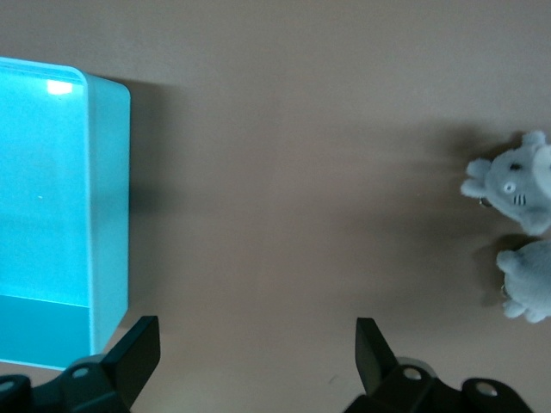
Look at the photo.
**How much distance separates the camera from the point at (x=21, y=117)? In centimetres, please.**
Approx. 38.6 cm

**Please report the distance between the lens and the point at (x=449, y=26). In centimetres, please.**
Approx. 34.7 cm

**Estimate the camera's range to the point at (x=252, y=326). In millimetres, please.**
Approx. 466 mm

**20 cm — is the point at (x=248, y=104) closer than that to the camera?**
No

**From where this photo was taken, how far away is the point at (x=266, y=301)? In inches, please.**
Approx. 17.8 in

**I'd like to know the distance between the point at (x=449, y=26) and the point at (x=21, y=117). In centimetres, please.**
Approx. 48.9 cm

